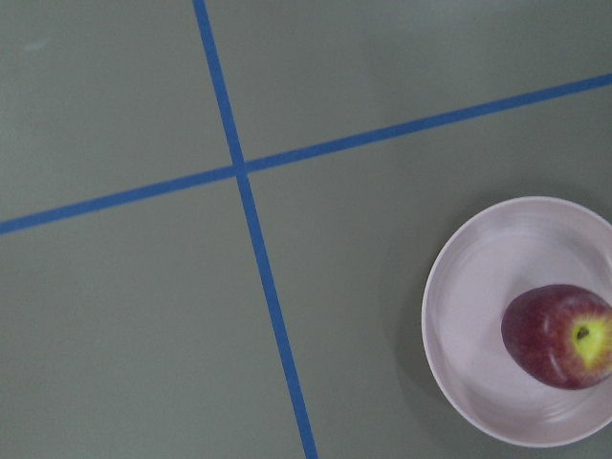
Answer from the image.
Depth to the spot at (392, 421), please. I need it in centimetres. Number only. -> 37.6
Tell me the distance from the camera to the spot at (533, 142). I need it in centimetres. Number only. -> 39.9
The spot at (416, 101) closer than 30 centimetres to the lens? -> No.
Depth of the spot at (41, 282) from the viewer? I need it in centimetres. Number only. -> 36.7
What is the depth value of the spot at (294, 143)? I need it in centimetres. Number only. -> 38.7
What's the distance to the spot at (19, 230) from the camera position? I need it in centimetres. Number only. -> 36.9
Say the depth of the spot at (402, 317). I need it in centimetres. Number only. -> 38.2
